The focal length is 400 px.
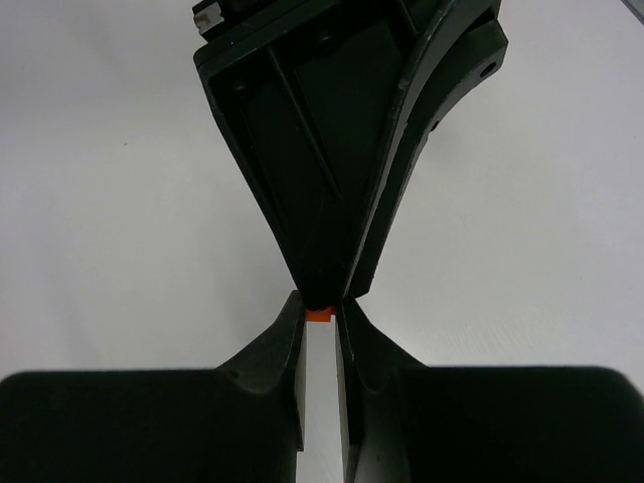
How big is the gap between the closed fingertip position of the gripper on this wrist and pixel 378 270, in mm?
178

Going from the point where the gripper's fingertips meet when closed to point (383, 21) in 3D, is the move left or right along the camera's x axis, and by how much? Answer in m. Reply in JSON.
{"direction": "right", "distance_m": 0.018}

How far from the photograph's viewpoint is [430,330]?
30.7 centimetres

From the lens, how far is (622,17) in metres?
0.374

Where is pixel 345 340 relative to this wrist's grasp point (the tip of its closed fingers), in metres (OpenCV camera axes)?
(0.007, 0.002, -0.049)

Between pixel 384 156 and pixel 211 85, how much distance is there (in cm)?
5.4

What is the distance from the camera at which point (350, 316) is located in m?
0.118

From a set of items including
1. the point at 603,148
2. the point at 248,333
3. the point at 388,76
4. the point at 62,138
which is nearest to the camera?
the point at 388,76

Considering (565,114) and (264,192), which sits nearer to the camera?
(264,192)

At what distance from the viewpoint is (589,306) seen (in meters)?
0.306

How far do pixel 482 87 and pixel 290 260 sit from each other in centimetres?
32.0

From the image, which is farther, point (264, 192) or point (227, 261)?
point (227, 261)

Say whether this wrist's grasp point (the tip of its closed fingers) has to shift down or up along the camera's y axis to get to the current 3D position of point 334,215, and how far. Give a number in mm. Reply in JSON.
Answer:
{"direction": "up", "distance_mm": 31}

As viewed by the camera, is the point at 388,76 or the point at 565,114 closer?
the point at 388,76

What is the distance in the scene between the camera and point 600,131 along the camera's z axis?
0.344m

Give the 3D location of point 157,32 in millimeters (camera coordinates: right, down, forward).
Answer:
(-173, -215, 393)

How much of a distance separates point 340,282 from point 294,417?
49 mm

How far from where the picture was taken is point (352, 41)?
0.112 metres

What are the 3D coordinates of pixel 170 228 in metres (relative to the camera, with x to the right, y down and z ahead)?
(-0.136, -0.015, 0.338)

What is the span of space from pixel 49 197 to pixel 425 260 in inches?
13.15

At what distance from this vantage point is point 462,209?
1.088 feet

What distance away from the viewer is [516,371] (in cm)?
3.5

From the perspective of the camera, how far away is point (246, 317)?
316mm

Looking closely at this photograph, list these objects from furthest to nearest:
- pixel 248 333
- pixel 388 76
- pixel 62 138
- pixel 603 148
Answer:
pixel 62 138 → pixel 603 148 → pixel 248 333 → pixel 388 76

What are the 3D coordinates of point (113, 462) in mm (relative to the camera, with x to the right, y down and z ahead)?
(-16, 16, 30)

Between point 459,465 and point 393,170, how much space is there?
127mm

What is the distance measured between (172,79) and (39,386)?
405mm
